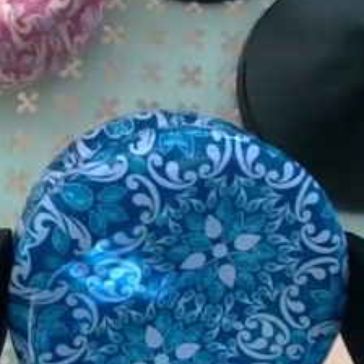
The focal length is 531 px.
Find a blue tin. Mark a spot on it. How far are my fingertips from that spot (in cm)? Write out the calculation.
Where the fingertips would meet: at (178, 254), depth ≈ 10.9 cm
Blue tin: at (176, 278), depth ≈ 8.8 cm
Ahead = object depth − fingertip depth = 8.8 − 10.9 = -2.1 cm
Right of the fingertips ≈ -0.2 cm
Down from the fingertips ≈ 0.0 cm
Total distance = √(ahead² + right² + down²) = √((-2.1)² + (-0.2)² + 0.0²) = 2.1 cm
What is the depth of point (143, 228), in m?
0.086
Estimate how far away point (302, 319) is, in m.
0.091
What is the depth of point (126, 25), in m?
0.154
